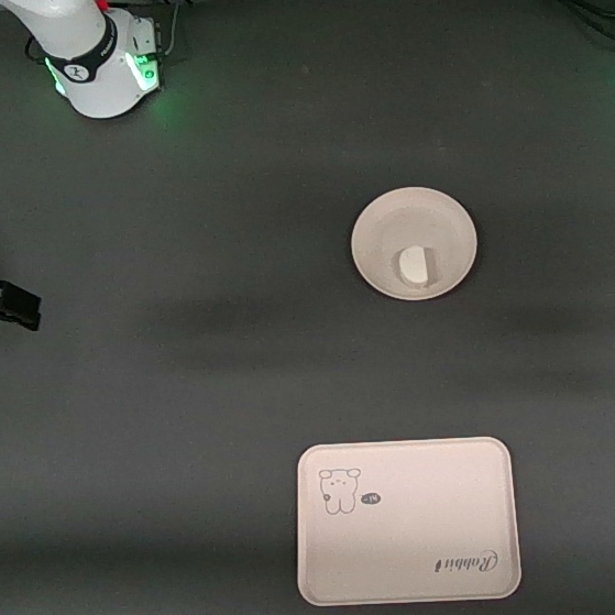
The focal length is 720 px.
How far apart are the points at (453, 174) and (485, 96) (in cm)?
16.1
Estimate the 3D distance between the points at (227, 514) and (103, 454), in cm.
20.8
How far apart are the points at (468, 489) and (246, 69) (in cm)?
82.7
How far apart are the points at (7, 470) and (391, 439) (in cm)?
56.8
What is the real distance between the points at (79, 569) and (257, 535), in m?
0.251
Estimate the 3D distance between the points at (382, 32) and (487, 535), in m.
0.885
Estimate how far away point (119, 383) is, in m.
1.098
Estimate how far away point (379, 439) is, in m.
1.050
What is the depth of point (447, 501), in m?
1.014
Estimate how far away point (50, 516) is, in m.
1.031
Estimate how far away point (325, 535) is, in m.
1.004
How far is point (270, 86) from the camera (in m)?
1.275
